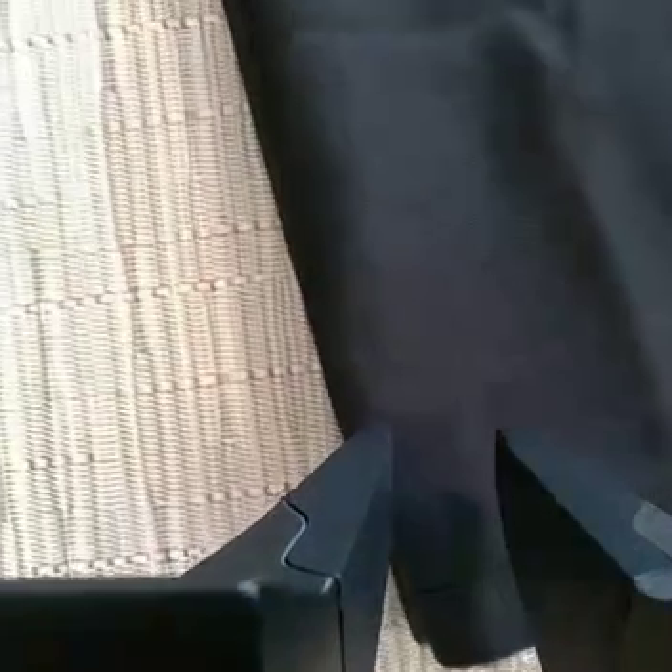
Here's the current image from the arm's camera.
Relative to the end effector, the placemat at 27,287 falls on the left.
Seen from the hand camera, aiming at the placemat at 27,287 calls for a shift up.
